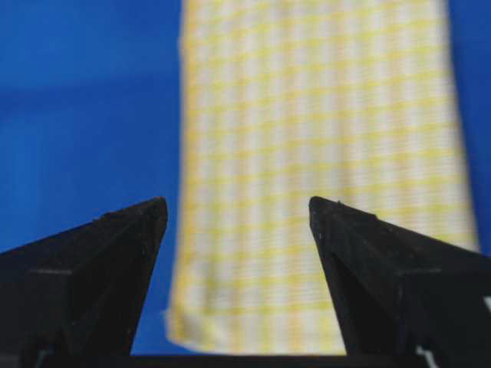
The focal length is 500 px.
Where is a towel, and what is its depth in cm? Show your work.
Pixel: (323, 152)
Endpoints: (182, 177), (466, 177)
Size in the image = 466 - 182 = 284 px
Physical size: about 14.0 cm
Distance = focal length * physical size / size in the image = 500 * 14.0 / 284 = 24.6 cm
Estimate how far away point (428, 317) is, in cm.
7.9
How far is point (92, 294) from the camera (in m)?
0.09
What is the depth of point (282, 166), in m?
0.25
